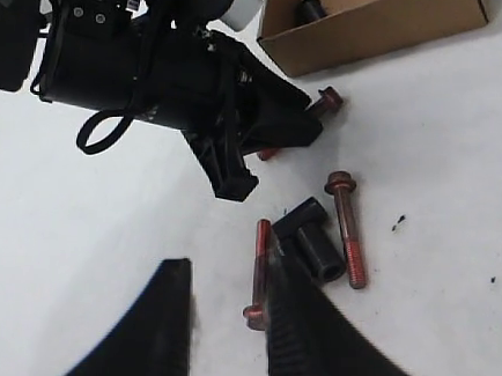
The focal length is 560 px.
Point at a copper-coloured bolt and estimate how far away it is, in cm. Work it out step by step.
Pixel: (253, 311)
Edges: (254, 329), (259, 221)
Size in the image = sqrt((259 - 254)**2 + (329 - 221)**2) = 108 px
Physical size ~ 7.1 cm
Depth = focal length * physical size / size in the image = 560 * 7.1 / 108 = 36.8 cm
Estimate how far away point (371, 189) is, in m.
0.360
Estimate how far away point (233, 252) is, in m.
0.397
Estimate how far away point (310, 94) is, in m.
0.437
